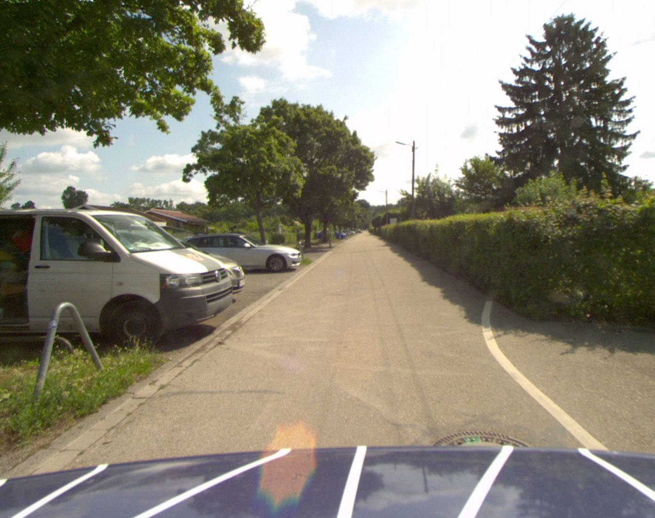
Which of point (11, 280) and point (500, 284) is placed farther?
point (500, 284)

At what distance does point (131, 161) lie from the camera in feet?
17.1

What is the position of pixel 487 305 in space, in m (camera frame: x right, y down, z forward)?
(3.26, 0.92, 8.54)

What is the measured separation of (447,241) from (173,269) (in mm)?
9053

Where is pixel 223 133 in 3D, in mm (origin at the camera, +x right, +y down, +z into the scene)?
(-4221, -5212, 18088)

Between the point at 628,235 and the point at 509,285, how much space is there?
2.30 m

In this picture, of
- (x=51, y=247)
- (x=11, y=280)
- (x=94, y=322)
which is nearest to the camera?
(x=94, y=322)

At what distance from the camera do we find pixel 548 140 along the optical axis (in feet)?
96.1

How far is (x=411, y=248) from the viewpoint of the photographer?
24.8 metres

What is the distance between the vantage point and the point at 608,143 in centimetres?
2823

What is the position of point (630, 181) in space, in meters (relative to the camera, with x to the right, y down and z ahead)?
(22.13, -5.55, 29.30)

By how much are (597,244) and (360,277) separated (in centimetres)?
872

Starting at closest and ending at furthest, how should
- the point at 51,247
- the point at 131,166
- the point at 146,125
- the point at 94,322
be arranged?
1. the point at 131,166
2. the point at 94,322
3. the point at 51,247
4. the point at 146,125

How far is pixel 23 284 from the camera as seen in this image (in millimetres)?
5946

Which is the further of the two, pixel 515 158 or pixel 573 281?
pixel 515 158

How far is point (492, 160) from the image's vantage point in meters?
32.5

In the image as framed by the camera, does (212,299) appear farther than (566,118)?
No

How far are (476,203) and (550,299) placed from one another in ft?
98.9

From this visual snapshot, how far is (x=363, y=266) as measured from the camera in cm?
1789

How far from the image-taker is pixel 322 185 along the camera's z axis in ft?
93.4

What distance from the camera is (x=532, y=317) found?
670cm

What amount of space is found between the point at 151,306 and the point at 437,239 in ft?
37.3

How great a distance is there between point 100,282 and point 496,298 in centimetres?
697
